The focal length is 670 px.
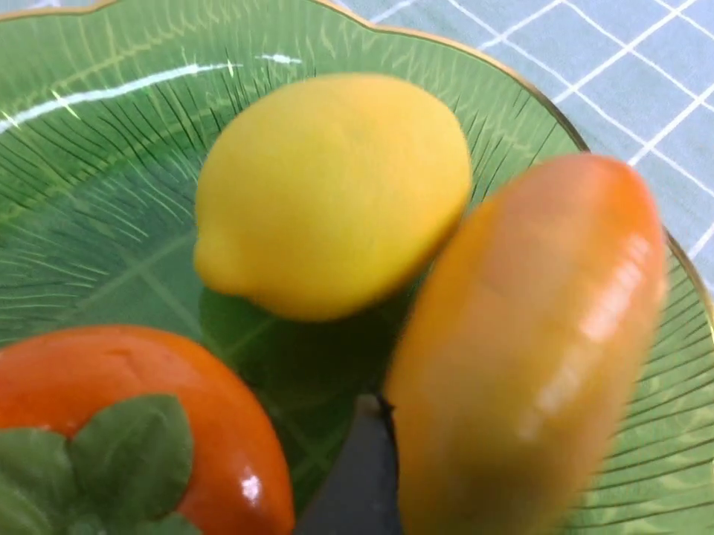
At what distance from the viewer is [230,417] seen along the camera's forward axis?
0.454 ft

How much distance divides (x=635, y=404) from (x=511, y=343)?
9.4cm

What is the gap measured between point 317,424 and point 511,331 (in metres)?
0.091

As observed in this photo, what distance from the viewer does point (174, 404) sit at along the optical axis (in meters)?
0.133

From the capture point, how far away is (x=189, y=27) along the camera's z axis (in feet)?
0.728

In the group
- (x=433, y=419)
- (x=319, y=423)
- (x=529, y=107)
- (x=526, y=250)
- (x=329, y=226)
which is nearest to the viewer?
(x=433, y=419)

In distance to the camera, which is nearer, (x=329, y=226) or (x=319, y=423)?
(x=329, y=226)

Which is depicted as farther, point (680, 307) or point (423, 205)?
point (680, 307)

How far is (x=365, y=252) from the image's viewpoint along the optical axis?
0.556ft

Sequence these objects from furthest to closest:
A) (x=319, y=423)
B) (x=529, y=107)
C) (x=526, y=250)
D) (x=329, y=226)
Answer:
(x=529, y=107)
(x=319, y=423)
(x=329, y=226)
(x=526, y=250)

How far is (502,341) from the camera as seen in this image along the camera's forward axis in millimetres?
122

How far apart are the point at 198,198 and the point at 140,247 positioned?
0.044 meters

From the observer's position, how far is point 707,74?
1.060 ft

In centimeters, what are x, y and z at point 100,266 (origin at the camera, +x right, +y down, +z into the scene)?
(-8.0, 0.0, 20.8)

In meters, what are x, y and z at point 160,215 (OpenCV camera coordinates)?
(-0.065, -0.017, 0.221)

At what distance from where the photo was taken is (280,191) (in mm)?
168

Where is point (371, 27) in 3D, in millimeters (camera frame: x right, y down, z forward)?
(5, -85, 238)

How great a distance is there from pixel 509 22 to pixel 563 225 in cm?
20.9

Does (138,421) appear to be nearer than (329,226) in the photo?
Yes

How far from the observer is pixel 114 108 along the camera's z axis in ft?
0.699

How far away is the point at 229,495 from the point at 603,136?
0.739 feet

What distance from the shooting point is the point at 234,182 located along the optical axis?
174 mm

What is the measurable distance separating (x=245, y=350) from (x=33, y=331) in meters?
0.061
